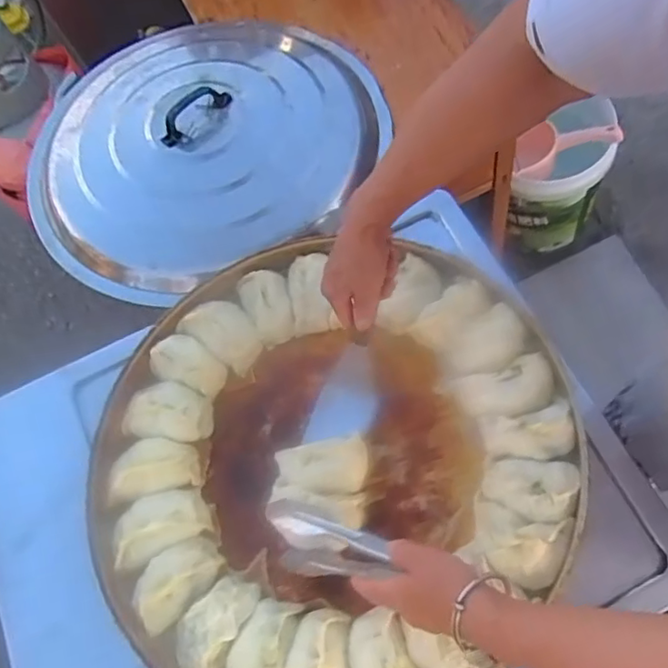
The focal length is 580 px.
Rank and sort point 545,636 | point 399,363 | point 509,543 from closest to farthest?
1. point 545,636
2. point 509,543
3. point 399,363

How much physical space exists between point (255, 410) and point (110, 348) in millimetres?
248

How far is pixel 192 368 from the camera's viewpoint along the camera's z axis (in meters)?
0.730

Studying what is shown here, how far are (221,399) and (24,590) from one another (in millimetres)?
328

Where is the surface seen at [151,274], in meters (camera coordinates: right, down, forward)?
(-0.256, -0.084, 0.871)

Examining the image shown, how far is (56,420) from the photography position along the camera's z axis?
2.699 ft

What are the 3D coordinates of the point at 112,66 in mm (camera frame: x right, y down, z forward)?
(-368, -450, 1050)

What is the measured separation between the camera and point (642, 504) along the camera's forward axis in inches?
25.34

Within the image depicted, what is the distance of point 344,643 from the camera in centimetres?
58.2

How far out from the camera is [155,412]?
71.8 cm

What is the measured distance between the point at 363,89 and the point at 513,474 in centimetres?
65.4

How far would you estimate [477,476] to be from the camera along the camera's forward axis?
650 millimetres

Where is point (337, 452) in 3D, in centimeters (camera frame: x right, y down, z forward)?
(0.6, 13.4, 65.4)

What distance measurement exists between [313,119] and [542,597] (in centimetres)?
73.8

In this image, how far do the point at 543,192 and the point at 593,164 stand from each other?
4.45 inches

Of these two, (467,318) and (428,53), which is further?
(428,53)

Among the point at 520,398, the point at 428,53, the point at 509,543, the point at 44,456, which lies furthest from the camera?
the point at 428,53

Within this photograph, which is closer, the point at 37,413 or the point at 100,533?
the point at 100,533

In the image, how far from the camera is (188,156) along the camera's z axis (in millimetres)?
901

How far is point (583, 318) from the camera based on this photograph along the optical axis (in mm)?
1475

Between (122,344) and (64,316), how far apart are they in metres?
0.999

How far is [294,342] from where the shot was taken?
758 millimetres
